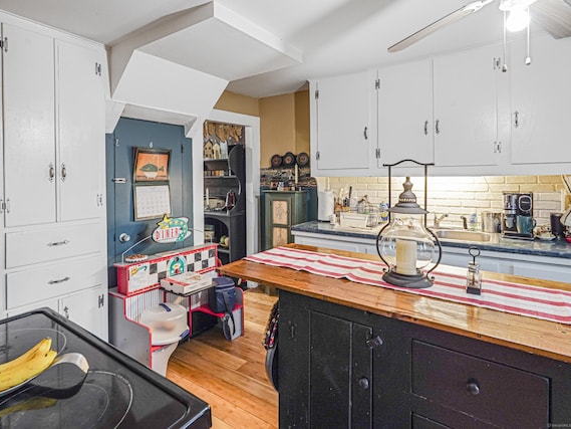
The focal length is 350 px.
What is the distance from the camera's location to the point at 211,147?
487cm

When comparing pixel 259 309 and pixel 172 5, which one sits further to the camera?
pixel 259 309

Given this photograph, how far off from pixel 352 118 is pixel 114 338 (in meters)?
2.85

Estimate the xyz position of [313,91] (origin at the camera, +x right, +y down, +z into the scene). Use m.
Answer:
(0.29, -1.27, 3.70)

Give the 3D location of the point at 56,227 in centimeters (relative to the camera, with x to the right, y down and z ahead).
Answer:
(-154, 9, 233)

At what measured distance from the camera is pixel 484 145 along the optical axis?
9.61ft

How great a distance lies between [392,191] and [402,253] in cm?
224

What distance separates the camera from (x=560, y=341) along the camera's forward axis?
1.03m

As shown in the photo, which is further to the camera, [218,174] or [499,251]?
[218,174]

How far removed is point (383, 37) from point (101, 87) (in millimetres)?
2087

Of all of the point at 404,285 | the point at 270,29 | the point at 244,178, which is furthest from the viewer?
the point at 244,178

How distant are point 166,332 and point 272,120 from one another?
2.83 meters

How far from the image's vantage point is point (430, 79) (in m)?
3.10

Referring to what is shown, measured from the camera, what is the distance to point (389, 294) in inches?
55.4

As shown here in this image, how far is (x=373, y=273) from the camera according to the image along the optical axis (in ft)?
5.50

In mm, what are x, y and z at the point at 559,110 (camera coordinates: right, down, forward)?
(1982, -757, 2638)

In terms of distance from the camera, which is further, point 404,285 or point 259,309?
point 259,309

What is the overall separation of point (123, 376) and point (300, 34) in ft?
7.87

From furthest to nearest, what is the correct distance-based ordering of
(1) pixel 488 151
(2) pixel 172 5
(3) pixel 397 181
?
(3) pixel 397 181, (1) pixel 488 151, (2) pixel 172 5

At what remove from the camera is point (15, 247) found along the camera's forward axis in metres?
2.13

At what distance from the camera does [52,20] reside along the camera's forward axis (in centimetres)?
216

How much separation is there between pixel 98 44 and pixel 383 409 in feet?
9.39

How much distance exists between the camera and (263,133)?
14.8 ft
